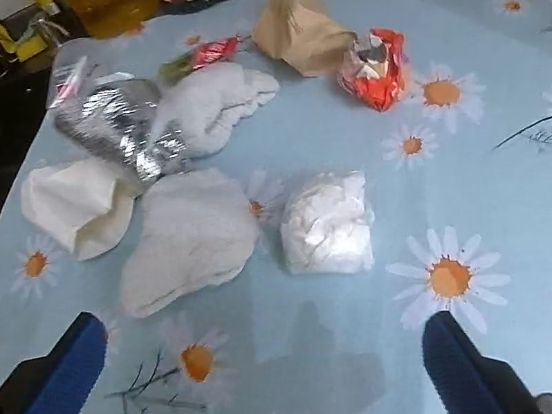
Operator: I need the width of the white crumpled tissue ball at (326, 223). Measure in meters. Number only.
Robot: 0.049
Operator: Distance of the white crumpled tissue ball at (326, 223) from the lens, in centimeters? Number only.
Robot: 21.2
